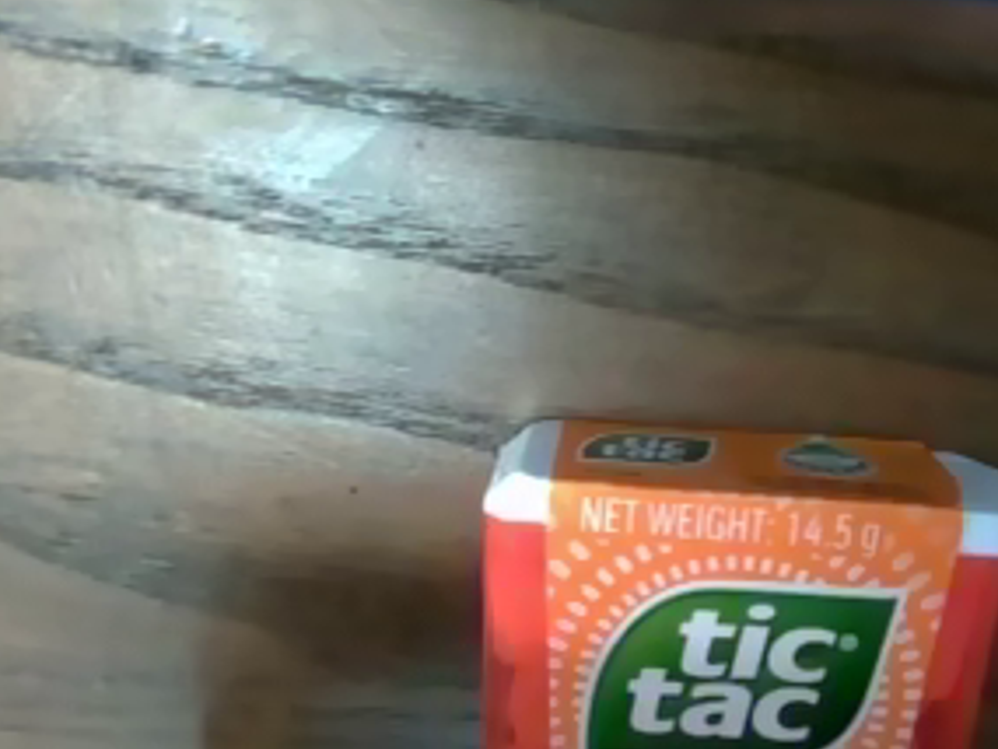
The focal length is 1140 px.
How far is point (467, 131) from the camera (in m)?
0.087
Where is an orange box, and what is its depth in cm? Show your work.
Position in the image: (747, 579)
Endpoints: (489, 741), (968, 748)
Size in the image = √((968 − 489)² + (748 − 741)²) = 479 px
Real size ≈ 3.6 cm
Depth = focal length × real size ÷ size in the image = 1140 × 3.6 ÷ 479 = 8.6 cm
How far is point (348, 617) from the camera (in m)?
0.099
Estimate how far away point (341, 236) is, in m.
0.090
